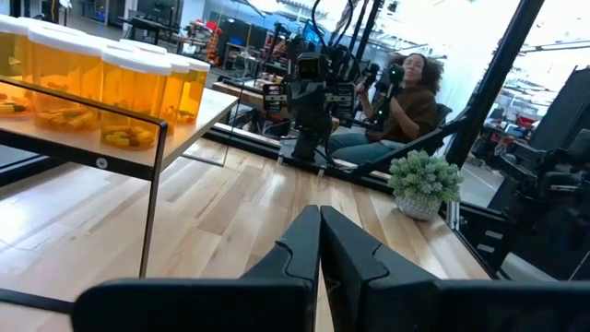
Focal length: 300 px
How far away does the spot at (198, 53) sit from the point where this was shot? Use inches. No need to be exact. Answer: 195 inches
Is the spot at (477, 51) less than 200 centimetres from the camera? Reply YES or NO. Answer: NO
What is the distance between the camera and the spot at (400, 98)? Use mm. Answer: 1896 millimetres
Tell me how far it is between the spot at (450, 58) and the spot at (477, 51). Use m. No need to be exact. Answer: 0.37 metres
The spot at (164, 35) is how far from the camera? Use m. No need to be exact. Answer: 4.89 metres
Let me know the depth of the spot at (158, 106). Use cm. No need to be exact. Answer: 23 centimetres
